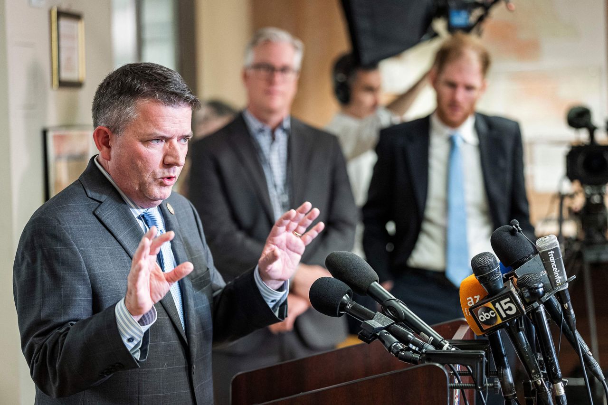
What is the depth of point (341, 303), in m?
3.885
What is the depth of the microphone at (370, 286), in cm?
387.7
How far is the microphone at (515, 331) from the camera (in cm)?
362.8
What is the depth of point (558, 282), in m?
3.684
